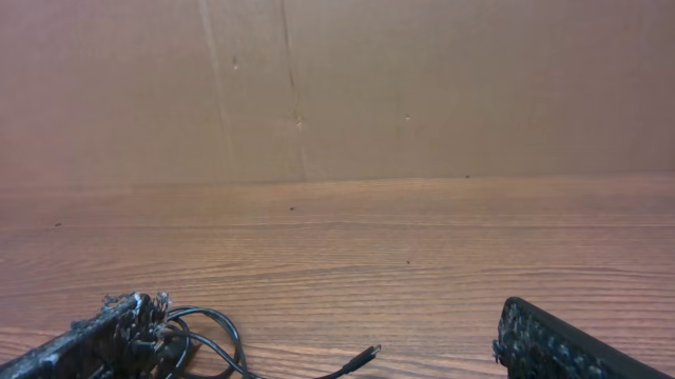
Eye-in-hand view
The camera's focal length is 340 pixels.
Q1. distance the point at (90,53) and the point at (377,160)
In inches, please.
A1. about 22.3 inches

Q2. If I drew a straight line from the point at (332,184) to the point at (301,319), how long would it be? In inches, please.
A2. about 12.7 inches

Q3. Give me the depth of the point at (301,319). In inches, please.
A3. about 13.4 inches

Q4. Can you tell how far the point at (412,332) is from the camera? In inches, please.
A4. about 12.4 inches

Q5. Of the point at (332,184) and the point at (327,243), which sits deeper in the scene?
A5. the point at (332,184)

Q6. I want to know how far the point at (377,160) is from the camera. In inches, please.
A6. about 24.4 inches

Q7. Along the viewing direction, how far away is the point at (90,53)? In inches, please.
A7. about 24.7 inches

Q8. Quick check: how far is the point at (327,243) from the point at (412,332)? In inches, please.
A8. about 6.9 inches

